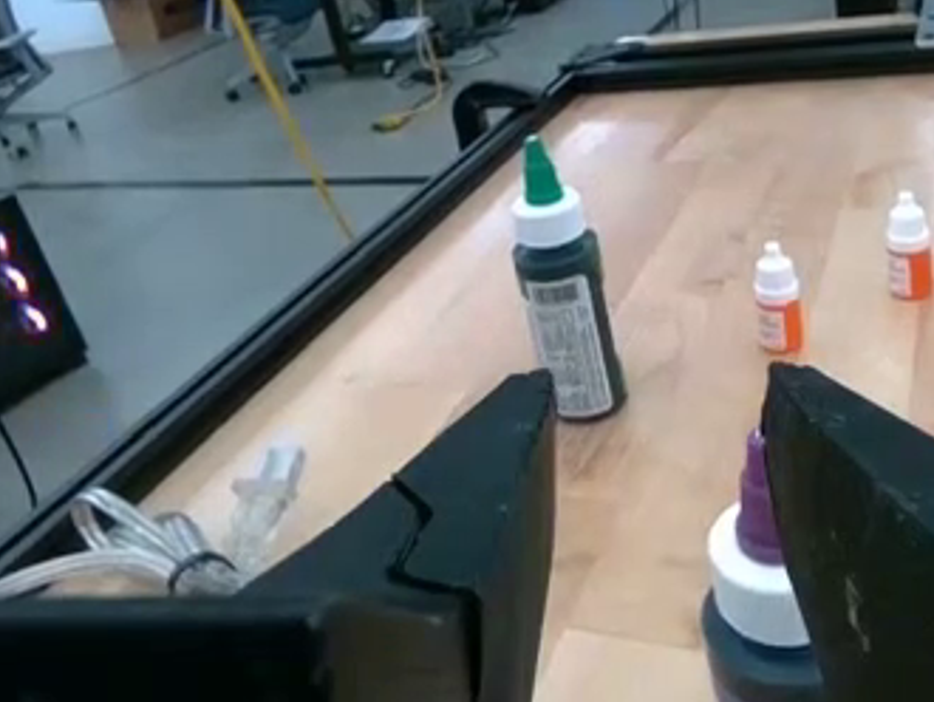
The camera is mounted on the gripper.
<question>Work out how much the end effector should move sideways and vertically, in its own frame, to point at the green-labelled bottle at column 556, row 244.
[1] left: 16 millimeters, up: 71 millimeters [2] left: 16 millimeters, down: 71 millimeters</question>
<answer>2</answer>
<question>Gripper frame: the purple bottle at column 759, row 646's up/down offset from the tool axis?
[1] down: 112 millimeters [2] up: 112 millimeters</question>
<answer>1</answer>
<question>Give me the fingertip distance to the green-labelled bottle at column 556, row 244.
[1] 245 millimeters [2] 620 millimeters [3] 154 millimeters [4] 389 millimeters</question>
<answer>1</answer>
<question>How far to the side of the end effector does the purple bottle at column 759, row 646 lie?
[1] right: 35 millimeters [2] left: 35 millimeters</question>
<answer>1</answer>
